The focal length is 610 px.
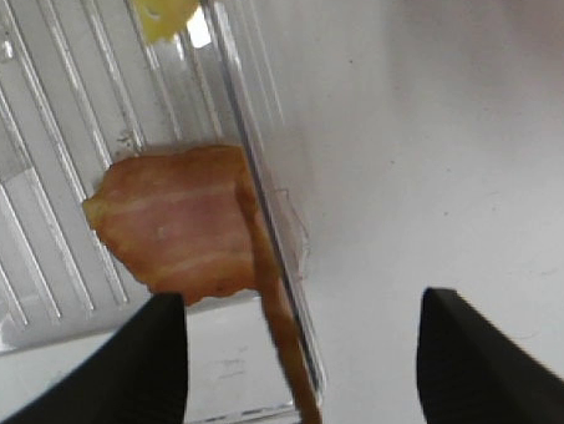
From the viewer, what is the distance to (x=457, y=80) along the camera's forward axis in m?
0.170

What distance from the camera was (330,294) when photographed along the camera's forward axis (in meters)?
0.199

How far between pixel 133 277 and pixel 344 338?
7.1cm

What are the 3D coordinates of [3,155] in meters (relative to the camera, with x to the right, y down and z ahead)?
(-0.080, -0.017, 0.181)

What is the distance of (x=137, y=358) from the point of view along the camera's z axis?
9.3 cm

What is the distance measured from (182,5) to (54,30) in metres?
0.036

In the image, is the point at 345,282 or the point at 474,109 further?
the point at 345,282

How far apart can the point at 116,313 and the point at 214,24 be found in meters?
0.097

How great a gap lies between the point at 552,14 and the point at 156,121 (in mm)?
113

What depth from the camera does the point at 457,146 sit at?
0.585ft

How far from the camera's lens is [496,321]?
20.3 centimetres

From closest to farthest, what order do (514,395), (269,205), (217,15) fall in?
(514,395), (217,15), (269,205)

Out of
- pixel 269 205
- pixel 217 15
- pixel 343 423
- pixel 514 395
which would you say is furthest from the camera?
pixel 343 423

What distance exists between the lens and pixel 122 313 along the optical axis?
0.201 metres

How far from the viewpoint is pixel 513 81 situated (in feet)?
0.559

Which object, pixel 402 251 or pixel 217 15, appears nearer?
pixel 217 15

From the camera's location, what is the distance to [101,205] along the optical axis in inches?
7.01

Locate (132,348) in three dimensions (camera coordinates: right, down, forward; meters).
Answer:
(-0.023, 0.021, 0.096)

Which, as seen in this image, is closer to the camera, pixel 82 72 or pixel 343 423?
pixel 82 72

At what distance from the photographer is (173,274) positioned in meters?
0.188

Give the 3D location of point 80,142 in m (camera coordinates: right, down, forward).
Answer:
(-0.058, -0.020, 0.179)

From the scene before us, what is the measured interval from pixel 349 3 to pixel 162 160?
2.67 inches

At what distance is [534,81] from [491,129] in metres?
0.017
